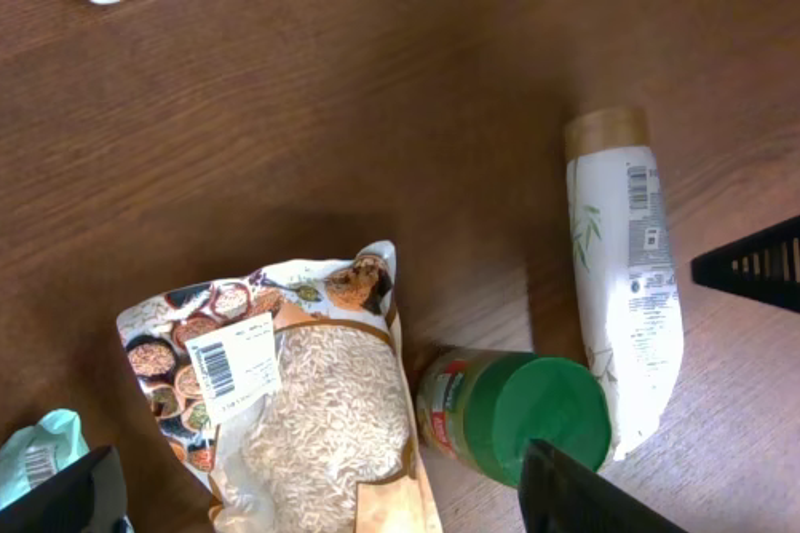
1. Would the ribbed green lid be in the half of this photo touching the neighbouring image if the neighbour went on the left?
no
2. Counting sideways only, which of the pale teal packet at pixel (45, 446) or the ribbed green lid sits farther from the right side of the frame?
the pale teal packet
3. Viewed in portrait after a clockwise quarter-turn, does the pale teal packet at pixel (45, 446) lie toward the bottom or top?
top
